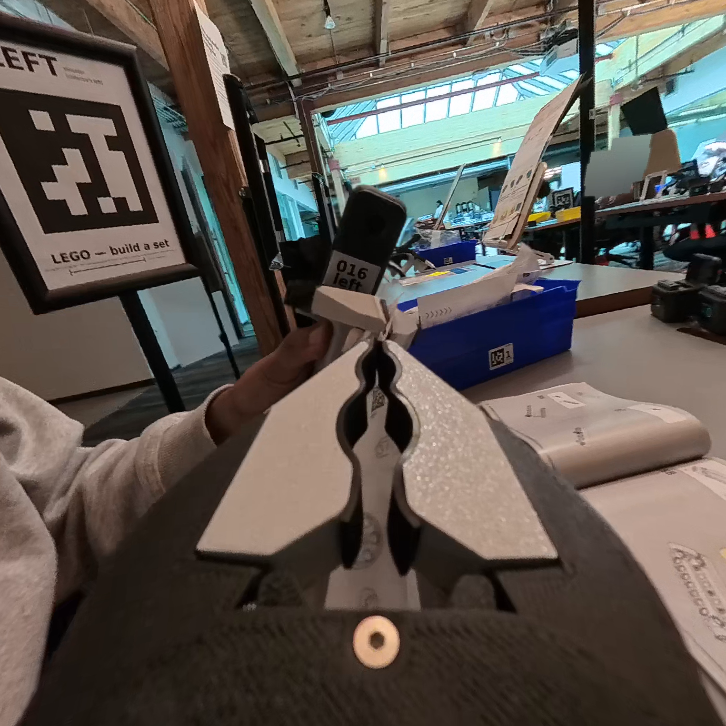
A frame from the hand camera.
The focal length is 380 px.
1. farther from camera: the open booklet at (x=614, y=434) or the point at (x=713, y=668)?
open booklet at (x=614, y=434)
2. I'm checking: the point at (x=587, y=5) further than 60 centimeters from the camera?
yes
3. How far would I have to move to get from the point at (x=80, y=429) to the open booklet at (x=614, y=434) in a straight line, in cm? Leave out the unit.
50.2
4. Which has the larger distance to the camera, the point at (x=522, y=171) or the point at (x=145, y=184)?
point at (x=522, y=171)
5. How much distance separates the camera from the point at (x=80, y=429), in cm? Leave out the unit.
40.5
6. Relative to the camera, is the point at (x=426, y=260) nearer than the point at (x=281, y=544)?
no
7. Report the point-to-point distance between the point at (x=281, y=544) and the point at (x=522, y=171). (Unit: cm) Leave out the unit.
138.1
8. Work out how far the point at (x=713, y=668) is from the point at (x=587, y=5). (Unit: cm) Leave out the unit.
177.7
